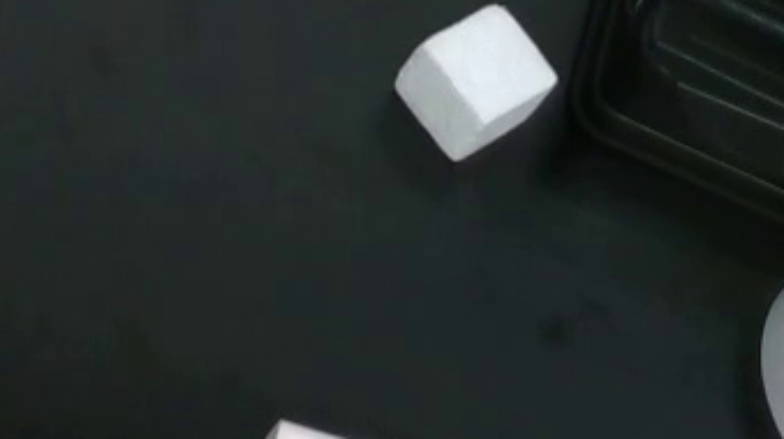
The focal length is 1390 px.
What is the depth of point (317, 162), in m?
0.439
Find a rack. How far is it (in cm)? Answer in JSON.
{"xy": [750, 61], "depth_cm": 52.6}
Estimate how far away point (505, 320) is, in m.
0.437
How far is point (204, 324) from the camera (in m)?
0.396
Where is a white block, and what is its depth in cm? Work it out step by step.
Position in the image: (477, 75)
Edge pixels: (419, 119), (531, 41)
Size in pixels = √((531 - 419)² + (119 - 41)²) = 136 px
Actual size ≈ 4.5 cm
Depth = focal length × actual size / size in pixels = 1390 × 4.5 / 136 = 46.0 cm
